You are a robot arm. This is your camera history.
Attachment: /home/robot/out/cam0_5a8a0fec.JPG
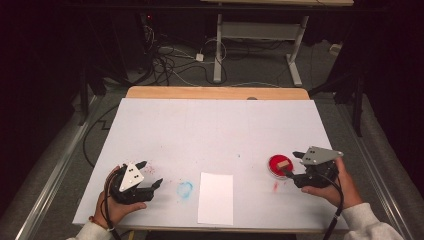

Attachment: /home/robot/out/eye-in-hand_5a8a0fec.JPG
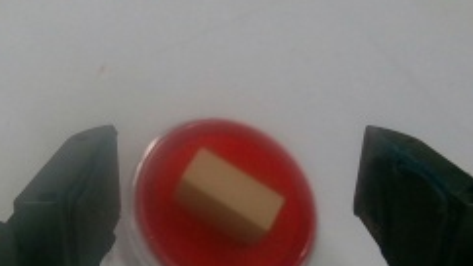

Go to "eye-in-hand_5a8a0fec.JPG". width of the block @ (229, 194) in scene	0.02 metres
